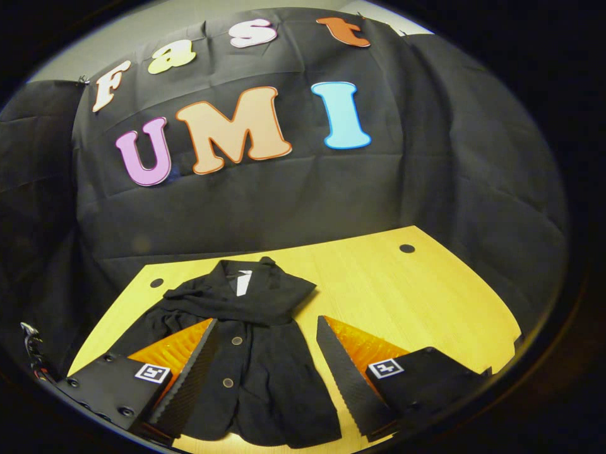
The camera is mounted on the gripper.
(1) Estimate depth: the spot at <375, 288>. Tell me briefly.
Solution: Close to 45.3 cm.
(2) What is the distance between the spot at <302, 190> and the spot at <106, 181>, measured point to point? Tell me briefly.
Solution: About 86.8 cm apart.
(3) How far is the spot at <94, 180> from me, looking through this camera? Tell me briefly.
Solution: About 57.9 cm from the camera.
(4) Please determine whether the spot at <231, 366> is closer to the camera than the spot at <301, 121>. Return a boolean.
Solution: True
(5) What's the range from the camera to the spot at <169, 200>? Tell me briefly.
Solution: Maybe 67.5 cm.
(6) How distant is the spot at <301, 121> from the spot at <375, 288>? Tell me briefly.
Solution: roughly 59.8 cm
